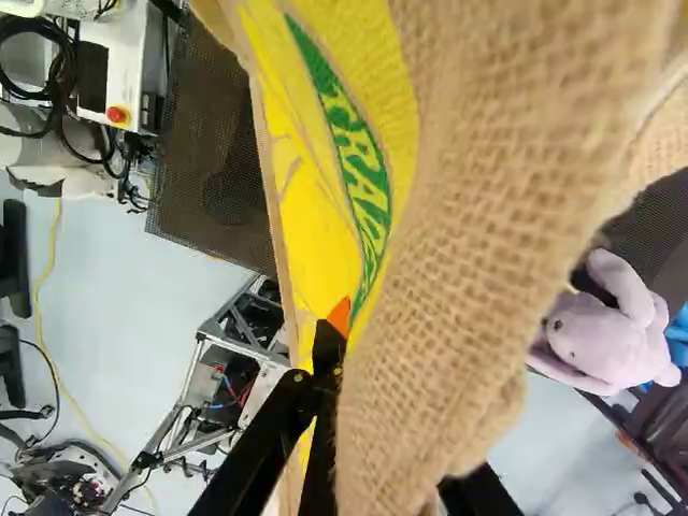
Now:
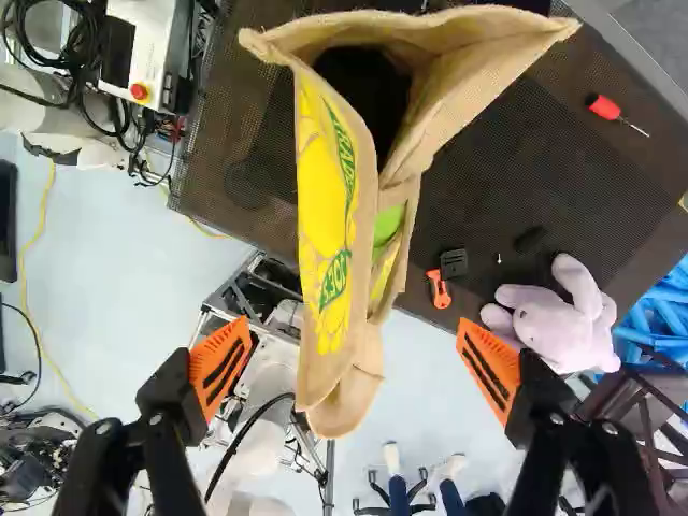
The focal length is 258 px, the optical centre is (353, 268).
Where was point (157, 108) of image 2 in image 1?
[137, 129]
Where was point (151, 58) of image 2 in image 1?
[125, 79]
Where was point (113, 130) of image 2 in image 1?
[98, 158]
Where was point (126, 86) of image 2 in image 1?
[103, 110]
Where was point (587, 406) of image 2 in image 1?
[636, 417]
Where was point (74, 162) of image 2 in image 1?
[59, 193]
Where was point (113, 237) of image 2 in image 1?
[120, 266]
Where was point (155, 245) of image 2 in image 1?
[160, 272]
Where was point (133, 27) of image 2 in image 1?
[106, 50]
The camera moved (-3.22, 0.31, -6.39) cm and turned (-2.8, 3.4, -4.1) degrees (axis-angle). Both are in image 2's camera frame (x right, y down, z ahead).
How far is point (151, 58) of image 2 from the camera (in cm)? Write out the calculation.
In image 1: (125, 79)
Lens distortion: too large to triangulate
Depth ≈ 49.4 cm
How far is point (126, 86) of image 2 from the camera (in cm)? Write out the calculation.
In image 1: (103, 110)
Lens distortion: too large to triangulate
Depth ≈ 50.9 cm
